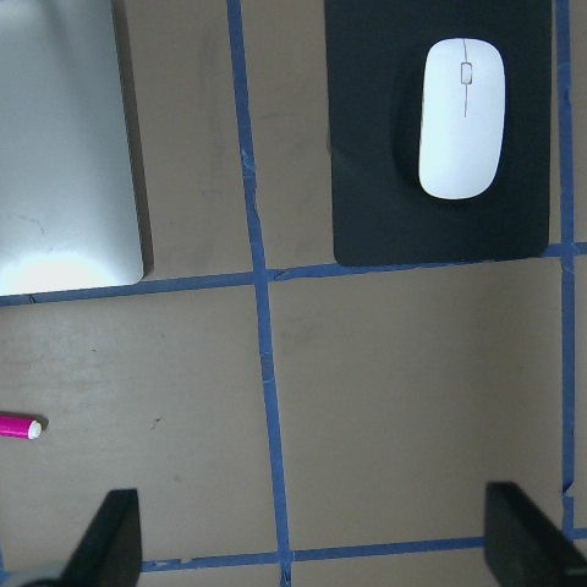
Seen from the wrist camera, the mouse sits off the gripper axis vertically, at 16 cm up.
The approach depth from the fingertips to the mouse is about 26 cm.
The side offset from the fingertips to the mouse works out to 12 cm to the right.
